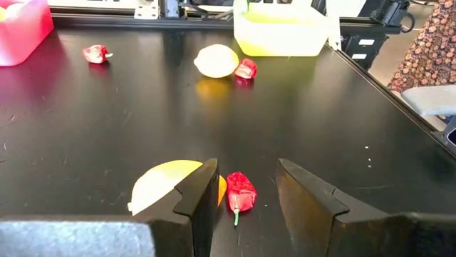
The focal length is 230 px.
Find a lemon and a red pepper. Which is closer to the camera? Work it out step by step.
Lemon: at (216, 61), depth ≈ 36.5 cm
Red pepper: at (241, 191), depth ≈ 21.2 cm
Compare the depths: 21.2 < 36.5
Answer: red pepper
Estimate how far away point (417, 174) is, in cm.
28.0
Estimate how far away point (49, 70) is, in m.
0.361
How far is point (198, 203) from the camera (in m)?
0.064
